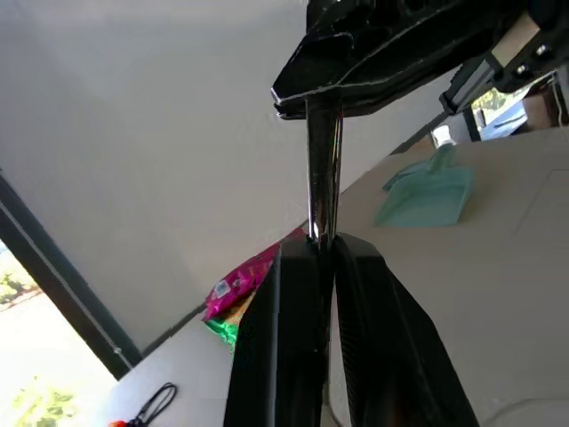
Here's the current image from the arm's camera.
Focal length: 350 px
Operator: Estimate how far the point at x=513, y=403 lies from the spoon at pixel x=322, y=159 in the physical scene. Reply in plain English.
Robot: The 3D distance between the spoon at pixel x=322, y=159 and the point at x=513, y=403 comes to 25.5 centimeters.
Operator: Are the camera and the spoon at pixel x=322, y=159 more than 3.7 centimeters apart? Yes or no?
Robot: yes
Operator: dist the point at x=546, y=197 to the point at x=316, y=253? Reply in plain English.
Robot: Measured in 3D, the distance from the point at x=546, y=197 to the point at x=316, y=253 is 47.2 centimeters.
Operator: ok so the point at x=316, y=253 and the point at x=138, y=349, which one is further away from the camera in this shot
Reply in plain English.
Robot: From the camera's viewpoint, the farther of the point at x=316, y=253 and the point at x=138, y=349 is the point at x=138, y=349.
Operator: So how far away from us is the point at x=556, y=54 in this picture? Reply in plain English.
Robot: The estimated depth of the point at x=556, y=54 from the camera is 9.2 centimeters.
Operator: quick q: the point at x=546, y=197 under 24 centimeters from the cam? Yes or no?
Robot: no
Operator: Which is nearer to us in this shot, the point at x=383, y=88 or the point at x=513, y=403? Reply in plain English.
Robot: Of the point at x=383, y=88 and the point at x=513, y=403, the shallower in depth is the point at x=383, y=88.
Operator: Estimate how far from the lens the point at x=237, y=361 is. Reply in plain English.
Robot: The camera depth at the point at x=237, y=361 is 6.1 centimeters.
